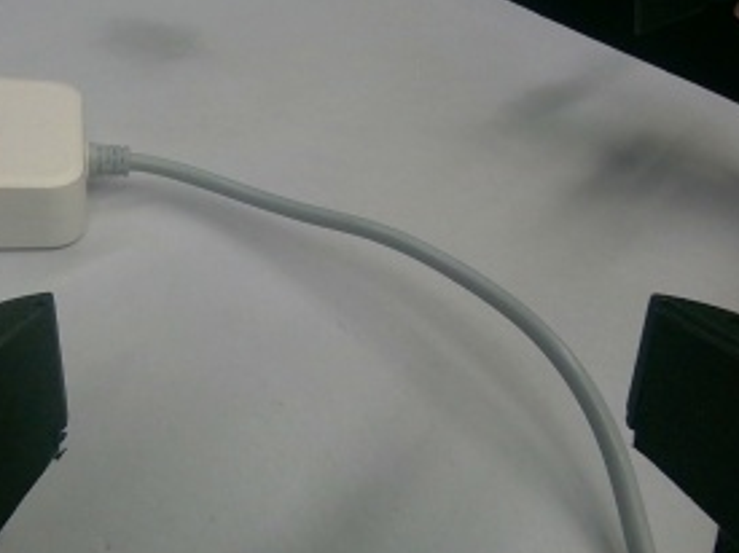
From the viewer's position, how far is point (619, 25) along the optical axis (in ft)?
2.07

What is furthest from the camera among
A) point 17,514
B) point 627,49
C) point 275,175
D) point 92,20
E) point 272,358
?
point 627,49

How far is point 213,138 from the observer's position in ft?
0.91

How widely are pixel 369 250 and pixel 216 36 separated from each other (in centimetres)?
19.7

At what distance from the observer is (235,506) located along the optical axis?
15.6 centimetres

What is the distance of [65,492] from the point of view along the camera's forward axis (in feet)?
0.47

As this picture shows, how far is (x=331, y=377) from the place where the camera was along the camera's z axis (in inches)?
7.78

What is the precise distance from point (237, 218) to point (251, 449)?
10.6 centimetres

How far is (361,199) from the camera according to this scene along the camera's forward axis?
27.8 cm

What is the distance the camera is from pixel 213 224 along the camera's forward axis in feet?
0.77

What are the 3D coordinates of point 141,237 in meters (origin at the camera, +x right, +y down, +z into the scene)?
(-0.088, -0.015, 0.216)

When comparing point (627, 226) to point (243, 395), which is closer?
point (243, 395)

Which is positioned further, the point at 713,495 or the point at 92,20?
the point at 92,20

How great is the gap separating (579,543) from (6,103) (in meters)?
0.25

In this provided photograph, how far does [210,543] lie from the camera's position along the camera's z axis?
0.483ft

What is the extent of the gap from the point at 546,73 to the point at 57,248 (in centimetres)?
39.2

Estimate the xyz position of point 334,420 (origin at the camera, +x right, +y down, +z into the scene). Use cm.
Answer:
(-1.2, 4.6, 18.6)

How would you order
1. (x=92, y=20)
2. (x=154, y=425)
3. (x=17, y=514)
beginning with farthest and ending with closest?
(x=92, y=20)
(x=154, y=425)
(x=17, y=514)

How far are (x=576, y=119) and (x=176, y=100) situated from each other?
0.898 feet

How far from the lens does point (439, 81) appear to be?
0.40m

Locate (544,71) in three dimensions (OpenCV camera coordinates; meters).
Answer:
(0.133, -0.160, 0.471)

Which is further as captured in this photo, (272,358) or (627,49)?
(627,49)

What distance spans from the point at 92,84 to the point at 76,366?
0.17 m
